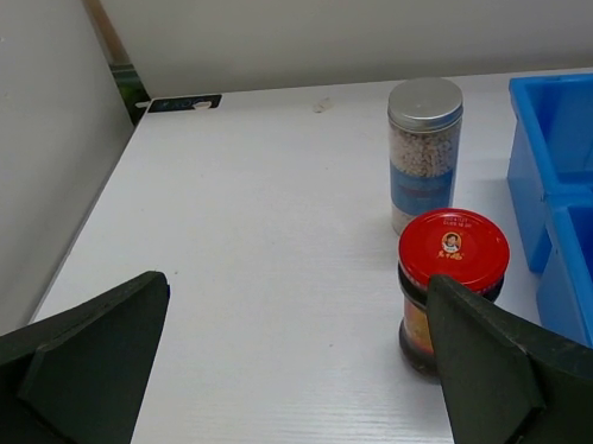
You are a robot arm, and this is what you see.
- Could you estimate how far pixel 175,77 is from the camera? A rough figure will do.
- 0.71 m.
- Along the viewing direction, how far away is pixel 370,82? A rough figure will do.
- 0.68 m.
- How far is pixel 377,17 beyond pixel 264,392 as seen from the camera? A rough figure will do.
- 0.22 m.
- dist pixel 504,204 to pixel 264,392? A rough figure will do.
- 0.30 m.
